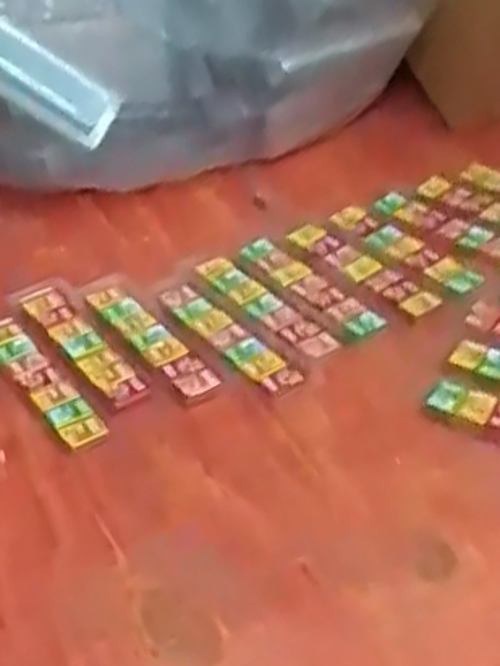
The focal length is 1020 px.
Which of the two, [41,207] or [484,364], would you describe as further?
[41,207]

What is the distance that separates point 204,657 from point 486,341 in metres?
0.286

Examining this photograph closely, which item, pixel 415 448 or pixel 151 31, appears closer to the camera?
pixel 415 448

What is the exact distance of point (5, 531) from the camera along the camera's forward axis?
50.2cm

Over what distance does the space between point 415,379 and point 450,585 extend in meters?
0.144

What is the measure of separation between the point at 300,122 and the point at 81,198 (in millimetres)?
182

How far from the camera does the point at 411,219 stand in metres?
0.741

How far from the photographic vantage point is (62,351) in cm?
61.4

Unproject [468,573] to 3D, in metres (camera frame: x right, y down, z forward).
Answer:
(0.106, 0.119, 0.512)

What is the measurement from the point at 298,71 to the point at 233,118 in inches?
2.28

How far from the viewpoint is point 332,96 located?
81.8 centimetres

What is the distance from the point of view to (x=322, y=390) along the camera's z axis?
1.974ft

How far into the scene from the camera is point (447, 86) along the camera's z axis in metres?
0.848

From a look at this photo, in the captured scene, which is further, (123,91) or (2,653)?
(123,91)

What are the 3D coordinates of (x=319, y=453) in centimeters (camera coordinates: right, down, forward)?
(3.7, 6.7, 56.5)

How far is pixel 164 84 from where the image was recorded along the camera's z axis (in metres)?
0.757

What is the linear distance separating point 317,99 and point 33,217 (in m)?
0.239

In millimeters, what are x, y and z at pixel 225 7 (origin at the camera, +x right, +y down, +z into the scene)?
(-19, -231, 741)

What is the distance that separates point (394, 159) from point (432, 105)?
2.92 inches

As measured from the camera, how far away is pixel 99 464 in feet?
1.798

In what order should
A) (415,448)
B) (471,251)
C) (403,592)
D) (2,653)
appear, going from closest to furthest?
(2,653), (403,592), (415,448), (471,251)

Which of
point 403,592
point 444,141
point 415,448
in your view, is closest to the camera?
point 403,592

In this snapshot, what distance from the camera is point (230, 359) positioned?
612mm
